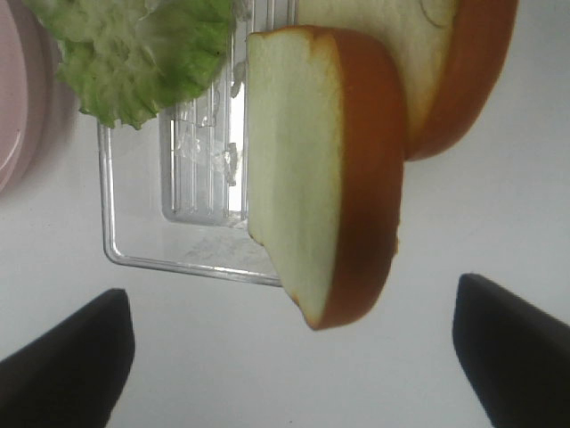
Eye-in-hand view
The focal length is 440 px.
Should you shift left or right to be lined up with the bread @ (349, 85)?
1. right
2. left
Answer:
1. right
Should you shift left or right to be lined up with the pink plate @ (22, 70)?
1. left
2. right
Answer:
1. left
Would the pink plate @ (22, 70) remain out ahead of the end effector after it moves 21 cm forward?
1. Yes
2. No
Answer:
2. No
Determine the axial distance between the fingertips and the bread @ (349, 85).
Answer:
0.9 in
